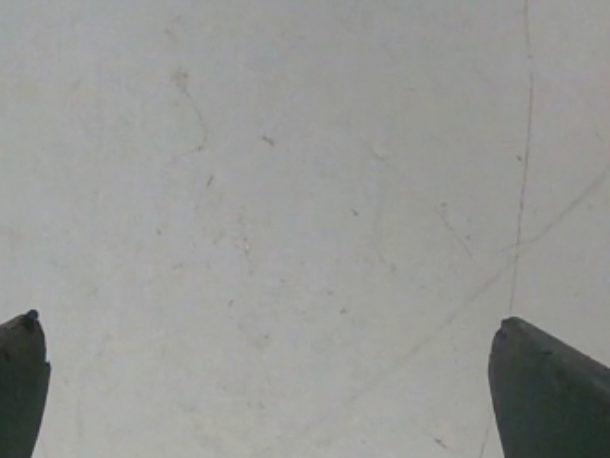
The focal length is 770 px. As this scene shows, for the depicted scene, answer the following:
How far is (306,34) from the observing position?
0.36m

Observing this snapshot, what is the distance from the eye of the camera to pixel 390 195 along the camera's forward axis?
1.165 feet

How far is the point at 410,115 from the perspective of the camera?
34.6 centimetres

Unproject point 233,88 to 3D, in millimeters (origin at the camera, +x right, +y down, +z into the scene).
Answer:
(-35, -68, 376)

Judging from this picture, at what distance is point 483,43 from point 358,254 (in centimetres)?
10.9

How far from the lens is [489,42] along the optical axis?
0.33m

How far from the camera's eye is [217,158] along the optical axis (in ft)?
1.26

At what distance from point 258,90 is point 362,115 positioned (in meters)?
0.05

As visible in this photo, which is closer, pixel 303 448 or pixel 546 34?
pixel 546 34

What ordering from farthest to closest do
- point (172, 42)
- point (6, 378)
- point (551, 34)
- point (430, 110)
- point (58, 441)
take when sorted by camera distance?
point (58, 441) → point (172, 42) → point (430, 110) → point (551, 34) → point (6, 378)

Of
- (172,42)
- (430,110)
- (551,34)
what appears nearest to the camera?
(551,34)

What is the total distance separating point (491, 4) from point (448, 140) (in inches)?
2.33

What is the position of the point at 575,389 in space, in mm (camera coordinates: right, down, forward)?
(37, 22, 108)

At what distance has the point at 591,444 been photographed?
102mm

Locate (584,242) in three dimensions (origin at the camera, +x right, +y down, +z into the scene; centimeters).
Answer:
(11.6, 0.6, 32.8)

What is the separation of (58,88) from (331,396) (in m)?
0.22

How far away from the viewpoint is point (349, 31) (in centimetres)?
35.1

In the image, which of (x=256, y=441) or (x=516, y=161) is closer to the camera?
(x=516, y=161)

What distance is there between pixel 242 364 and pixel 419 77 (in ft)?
0.55

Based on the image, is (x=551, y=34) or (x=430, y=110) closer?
(x=551, y=34)

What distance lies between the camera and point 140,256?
16.10 inches

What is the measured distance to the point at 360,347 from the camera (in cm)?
37.1

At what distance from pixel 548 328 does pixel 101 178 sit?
0.24m
